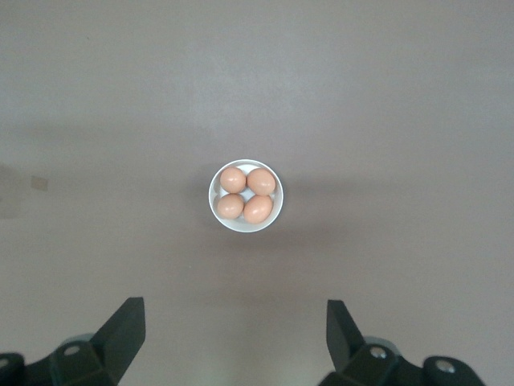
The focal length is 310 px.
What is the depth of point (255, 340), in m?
0.600
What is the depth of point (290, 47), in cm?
49.3
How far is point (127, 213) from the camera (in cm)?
55.1
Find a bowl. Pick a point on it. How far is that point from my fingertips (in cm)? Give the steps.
Where the fingertips would meet: pixel (238, 307), depth ≈ 16.4 cm
Bowl: pixel (238, 224), depth ≈ 51.5 cm
Ahead = object depth - fingertip depth = 51.5 - 16.4 = 35.1 cm
Right of the fingertips ≈ -2.4 cm
Down from the fingertips ≈ -0.9 cm
Straight-line distance = sqrt(ahead^2 + right^2 + down^2) = sqrt(35.1^2 + (-2.4)^2 + (-0.9)^2) = 35.2 cm
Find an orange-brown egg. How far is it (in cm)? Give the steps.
Pixel: (233, 178)
Opposite edges: (220, 180), (246, 180)
Size in the image = 246 - 220 = 26 px
True size ≈ 4.0 cm
Distance from the camera = focal length * true size / size in the image = 310 * 4.0 / 26 = 47.7 cm
